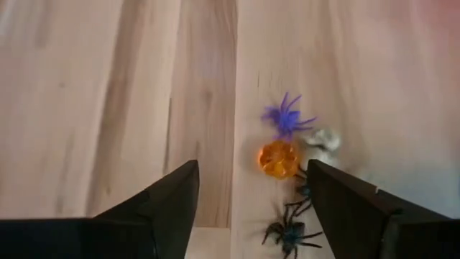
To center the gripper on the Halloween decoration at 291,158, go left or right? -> Right
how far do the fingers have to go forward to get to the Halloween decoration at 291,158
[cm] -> Approximately 3 cm
